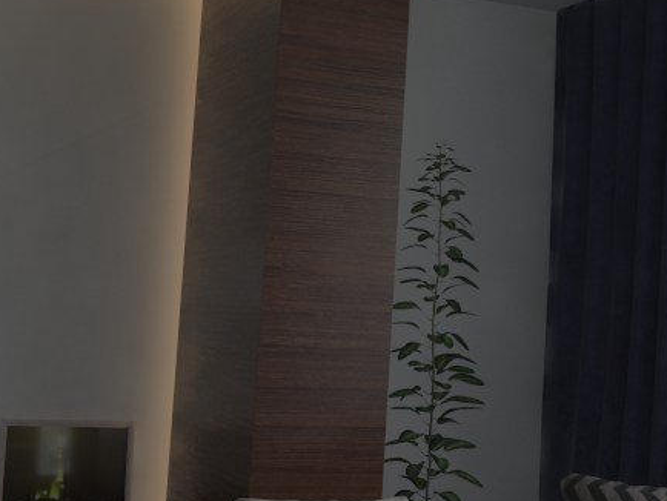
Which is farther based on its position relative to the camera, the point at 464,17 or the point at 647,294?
the point at 464,17

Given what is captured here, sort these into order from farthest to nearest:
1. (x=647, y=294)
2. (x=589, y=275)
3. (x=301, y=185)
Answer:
(x=589, y=275) → (x=647, y=294) → (x=301, y=185)

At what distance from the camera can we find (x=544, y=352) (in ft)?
19.4

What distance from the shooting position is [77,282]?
17.5 ft

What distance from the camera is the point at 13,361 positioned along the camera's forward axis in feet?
17.2

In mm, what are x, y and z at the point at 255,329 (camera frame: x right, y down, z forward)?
(-246, 252, 4408)

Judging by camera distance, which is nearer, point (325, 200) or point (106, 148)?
point (325, 200)

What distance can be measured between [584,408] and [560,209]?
0.88 meters

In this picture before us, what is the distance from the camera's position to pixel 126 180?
541 centimetres

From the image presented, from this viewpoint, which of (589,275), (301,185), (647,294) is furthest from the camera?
(589,275)

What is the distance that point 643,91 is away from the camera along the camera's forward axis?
535 centimetres

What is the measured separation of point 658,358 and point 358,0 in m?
1.74

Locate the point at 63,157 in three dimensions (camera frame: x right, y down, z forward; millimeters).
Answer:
(-1040, -363, 5332)

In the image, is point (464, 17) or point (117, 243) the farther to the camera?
point (464, 17)

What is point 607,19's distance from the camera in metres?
5.56

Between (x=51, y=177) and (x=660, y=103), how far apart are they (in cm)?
237

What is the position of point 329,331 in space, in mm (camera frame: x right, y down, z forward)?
(-10, 261, 4453)

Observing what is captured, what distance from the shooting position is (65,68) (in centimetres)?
534

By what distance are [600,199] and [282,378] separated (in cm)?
181

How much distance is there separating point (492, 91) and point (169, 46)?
1405mm

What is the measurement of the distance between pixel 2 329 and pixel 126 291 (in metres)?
0.49

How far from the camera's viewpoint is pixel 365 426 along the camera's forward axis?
4489mm

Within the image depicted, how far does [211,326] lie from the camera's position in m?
4.91
